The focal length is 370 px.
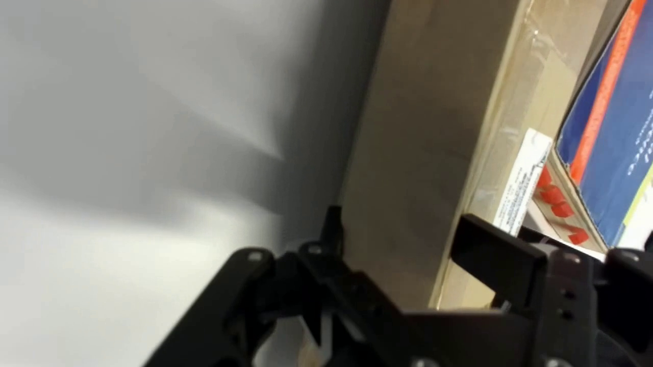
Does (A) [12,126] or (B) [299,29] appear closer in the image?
(A) [12,126]

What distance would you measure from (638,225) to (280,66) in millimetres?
435

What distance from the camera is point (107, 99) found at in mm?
121

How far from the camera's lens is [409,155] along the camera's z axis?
5.28 inches

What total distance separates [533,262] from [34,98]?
15.8 cm

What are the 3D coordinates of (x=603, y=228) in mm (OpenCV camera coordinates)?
(242, 38, 329)

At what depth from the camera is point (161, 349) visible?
8.2 cm

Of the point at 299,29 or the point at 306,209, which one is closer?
the point at 299,29

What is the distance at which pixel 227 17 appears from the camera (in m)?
0.133

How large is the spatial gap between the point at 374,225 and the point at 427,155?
34 mm

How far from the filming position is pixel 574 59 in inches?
7.38

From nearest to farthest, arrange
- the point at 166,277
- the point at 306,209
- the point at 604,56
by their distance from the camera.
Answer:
the point at 166,277 → the point at 306,209 → the point at 604,56

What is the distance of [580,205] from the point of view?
284 mm

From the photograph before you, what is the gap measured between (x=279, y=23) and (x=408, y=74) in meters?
0.054

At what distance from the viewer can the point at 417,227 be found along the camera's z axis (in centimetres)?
13.7

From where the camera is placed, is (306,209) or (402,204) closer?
(402,204)

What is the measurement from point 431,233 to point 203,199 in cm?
9.0

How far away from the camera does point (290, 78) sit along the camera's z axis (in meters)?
0.154

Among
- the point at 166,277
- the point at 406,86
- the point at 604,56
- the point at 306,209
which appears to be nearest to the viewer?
the point at 406,86

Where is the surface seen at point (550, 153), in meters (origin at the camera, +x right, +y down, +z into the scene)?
(0.134, -0.019, 0.225)

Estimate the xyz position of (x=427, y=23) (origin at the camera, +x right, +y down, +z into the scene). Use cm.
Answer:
(3.3, -5.3, 12.3)

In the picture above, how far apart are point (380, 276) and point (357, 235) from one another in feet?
0.060

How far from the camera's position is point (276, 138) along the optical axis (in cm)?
15.9
